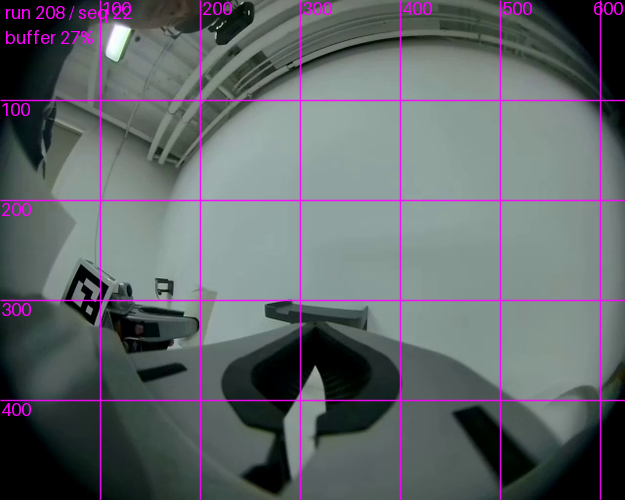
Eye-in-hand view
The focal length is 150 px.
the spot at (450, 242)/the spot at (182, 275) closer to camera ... spot at (450, 242)
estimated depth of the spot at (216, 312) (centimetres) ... 45.2
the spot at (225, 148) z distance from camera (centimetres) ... 74.2
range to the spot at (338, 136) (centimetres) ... 36.5
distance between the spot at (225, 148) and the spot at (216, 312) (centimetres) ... 93.6
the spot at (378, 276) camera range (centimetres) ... 25.9
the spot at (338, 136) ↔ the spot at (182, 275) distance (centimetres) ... 100.0
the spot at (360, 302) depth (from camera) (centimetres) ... 26.4
